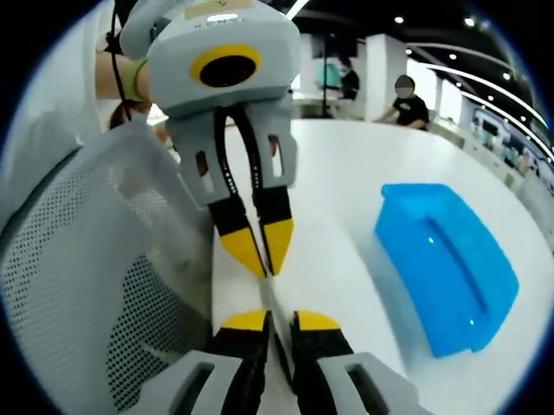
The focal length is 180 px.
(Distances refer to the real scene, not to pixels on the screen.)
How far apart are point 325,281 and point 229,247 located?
0.272ft

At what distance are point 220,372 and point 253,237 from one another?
0.296ft

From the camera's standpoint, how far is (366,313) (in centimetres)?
11.9

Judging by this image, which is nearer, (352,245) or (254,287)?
(254,287)

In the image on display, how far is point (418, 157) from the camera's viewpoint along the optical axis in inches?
14.26

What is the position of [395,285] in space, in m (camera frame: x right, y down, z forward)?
(0.102, 0.058, 0.132)

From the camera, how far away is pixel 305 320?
0.09 metres

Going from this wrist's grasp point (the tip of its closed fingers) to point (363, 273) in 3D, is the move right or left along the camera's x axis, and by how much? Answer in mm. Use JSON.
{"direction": "right", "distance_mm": 70}

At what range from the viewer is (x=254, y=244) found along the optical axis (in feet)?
0.41

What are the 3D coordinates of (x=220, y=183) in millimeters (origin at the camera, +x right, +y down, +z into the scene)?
(-37, -22, 107)

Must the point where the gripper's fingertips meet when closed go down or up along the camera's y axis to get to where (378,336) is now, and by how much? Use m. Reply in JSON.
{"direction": "down", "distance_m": 0.026}

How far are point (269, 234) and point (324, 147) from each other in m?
0.32

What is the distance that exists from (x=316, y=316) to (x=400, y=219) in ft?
0.35

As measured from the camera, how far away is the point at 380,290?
132 millimetres

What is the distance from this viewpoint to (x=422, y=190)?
0.16 meters

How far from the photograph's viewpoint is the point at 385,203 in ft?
0.51

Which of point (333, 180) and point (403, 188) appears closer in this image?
point (403, 188)

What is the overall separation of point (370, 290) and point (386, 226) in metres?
0.06

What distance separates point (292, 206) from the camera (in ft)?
0.72

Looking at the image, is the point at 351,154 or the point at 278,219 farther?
the point at 351,154

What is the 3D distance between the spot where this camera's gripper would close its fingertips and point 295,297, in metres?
0.01

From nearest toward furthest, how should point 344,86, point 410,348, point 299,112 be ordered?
point 410,348, point 344,86, point 299,112

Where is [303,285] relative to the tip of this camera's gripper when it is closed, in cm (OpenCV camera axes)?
(1.5, -0.8, 1.7)

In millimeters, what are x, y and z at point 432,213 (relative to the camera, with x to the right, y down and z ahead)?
(201, -8, 180)

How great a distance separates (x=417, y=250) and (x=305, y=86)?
157.57 inches

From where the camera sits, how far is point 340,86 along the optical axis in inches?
53.90

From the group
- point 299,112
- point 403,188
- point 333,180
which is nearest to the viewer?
point 403,188
